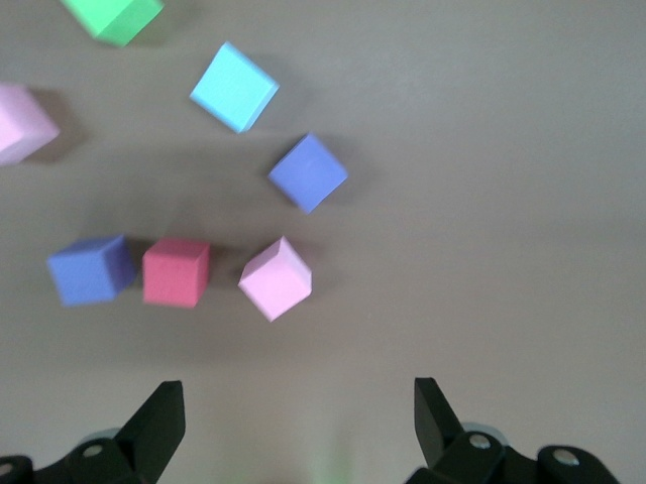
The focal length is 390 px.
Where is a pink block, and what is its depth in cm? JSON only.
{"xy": [277, 277], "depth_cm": 45.1}
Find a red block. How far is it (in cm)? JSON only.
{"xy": [176, 262], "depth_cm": 44.2}
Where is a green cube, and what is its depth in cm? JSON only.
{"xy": [113, 20], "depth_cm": 36.2}
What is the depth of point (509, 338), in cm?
55.7
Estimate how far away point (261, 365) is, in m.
0.556
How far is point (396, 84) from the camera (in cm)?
44.4
